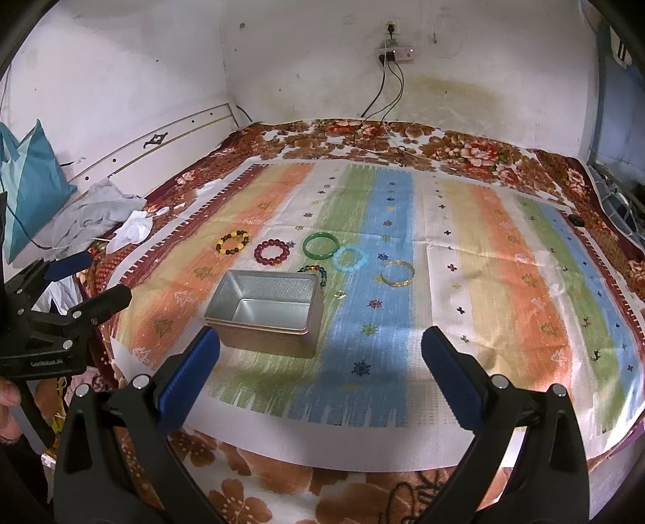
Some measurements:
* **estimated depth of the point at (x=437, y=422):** 6.7 in
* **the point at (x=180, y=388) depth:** 2.7 in
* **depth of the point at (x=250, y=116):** 51.4 in
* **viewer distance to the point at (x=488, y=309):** 13.7 in
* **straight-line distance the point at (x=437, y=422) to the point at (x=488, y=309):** 10.2 in
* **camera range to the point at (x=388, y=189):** 27.0 in
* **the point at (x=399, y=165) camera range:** 32.9 in
